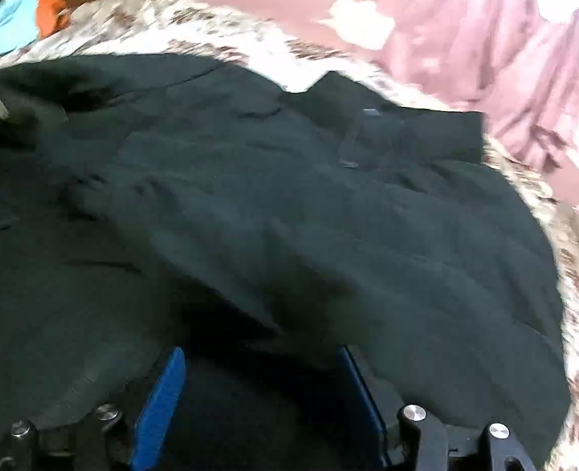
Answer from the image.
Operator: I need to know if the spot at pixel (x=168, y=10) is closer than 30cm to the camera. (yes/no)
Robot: No.
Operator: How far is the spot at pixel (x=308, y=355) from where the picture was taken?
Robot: About 11cm.
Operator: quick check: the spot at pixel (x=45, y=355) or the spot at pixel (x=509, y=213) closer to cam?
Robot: The spot at pixel (x=45, y=355).
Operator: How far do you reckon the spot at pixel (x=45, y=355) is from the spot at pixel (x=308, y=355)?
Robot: About 11cm.
